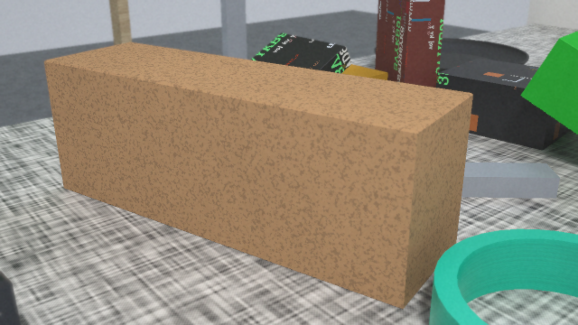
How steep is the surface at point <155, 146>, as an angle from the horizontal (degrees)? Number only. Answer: 90
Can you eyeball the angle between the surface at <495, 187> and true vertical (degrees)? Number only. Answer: 0
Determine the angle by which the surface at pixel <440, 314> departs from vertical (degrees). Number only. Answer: 0
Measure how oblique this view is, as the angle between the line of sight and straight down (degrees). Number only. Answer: 68
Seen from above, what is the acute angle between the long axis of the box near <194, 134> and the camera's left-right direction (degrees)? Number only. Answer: 34
